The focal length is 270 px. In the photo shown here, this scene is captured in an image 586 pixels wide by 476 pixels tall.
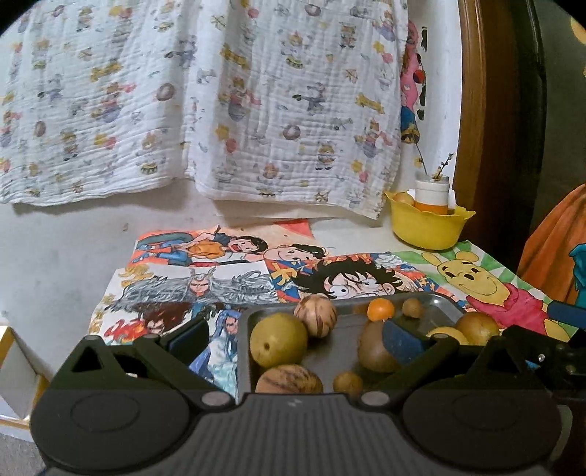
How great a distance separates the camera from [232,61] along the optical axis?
390mm

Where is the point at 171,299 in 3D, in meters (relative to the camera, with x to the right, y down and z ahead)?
(-0.166, 0.061, 0.334)

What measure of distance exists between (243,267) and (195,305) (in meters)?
0.127

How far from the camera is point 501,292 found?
0.408 meters

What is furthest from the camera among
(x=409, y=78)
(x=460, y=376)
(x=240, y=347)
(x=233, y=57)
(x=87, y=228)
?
(x=409, y=78)

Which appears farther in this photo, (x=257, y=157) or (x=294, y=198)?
(x=294, y=198)

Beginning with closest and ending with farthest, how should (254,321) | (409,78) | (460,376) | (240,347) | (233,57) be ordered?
(460,376) → (240,347) → (254,321) → (233,57) → (409,78)

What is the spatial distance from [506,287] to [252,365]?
49.4cm

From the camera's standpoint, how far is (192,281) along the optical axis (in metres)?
0.388

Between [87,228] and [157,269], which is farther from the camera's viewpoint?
[87,228]

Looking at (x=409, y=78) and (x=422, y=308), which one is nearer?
(x=422, y=308)

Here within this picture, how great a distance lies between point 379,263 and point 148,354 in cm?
46.8

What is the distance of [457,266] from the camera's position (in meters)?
0.503

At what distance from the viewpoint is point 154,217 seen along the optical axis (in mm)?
516

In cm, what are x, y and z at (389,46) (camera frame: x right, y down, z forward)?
(21.2, -46.6, 45.2)

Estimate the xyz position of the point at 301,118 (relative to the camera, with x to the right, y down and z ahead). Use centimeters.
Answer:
(1.2, -27.3, 50.2)

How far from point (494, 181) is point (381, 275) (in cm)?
47.1

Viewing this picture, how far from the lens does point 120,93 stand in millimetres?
378

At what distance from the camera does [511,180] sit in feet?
1.949

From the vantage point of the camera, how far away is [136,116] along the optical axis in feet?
1.321

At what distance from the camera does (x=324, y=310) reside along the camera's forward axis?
0.289 meters

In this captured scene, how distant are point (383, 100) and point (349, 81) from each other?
0.289 ft

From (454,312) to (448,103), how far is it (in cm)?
59.3
